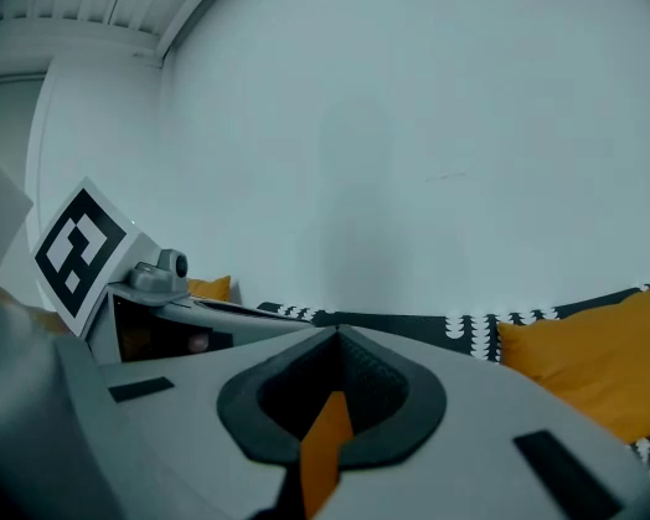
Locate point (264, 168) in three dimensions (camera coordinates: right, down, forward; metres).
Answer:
(-0.224, -0.328, 0.618)

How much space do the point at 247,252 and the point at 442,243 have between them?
29.11 inches

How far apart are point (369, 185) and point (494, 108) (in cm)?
37.5

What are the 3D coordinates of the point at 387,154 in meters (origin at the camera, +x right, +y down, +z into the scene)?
(0.159, -0.267, 0.415)

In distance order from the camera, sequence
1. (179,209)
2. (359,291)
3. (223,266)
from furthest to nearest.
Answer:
(179,209) → (223,266) → (359,291)

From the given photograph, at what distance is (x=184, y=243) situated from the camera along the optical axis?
1103 millimetres

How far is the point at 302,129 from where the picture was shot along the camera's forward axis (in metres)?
0.503

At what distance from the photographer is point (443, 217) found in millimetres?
401

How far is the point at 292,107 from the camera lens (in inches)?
19.42

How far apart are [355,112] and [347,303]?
58.3cm

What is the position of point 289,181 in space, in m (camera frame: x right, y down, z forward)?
(-0.120, -0.257, 0.584)

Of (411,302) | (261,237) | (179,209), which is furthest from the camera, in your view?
(179,209)

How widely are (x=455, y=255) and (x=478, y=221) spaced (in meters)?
0.100

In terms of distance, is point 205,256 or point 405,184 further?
point 205,256

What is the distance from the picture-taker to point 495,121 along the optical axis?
0.843 ft

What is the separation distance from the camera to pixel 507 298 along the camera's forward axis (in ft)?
1.207

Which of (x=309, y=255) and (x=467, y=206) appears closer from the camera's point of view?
(x=467, y=206)

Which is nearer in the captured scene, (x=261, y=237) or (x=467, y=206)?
(x=467, y=206)

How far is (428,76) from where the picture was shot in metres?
0.289

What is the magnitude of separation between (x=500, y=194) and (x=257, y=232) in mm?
798

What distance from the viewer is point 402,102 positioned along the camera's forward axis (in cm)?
34.7

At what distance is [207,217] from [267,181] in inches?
18.94

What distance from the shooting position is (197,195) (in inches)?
34.94
